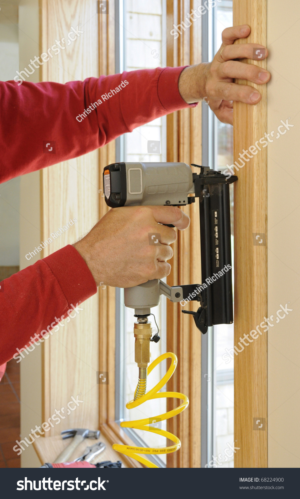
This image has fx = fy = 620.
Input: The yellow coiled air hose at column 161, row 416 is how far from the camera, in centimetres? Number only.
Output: 101.5
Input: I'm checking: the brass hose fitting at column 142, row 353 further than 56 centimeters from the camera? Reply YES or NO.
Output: YES
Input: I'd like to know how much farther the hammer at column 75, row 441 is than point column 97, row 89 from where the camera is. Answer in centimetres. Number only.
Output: 41.7
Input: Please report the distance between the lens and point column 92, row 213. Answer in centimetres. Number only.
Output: 186.5
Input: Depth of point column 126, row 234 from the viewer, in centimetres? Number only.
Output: 99.4
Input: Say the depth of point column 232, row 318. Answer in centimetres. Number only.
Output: 96.1
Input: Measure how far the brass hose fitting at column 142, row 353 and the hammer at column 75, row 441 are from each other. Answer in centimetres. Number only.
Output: 86.4
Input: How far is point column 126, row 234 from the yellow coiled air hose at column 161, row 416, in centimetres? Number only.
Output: 30.8
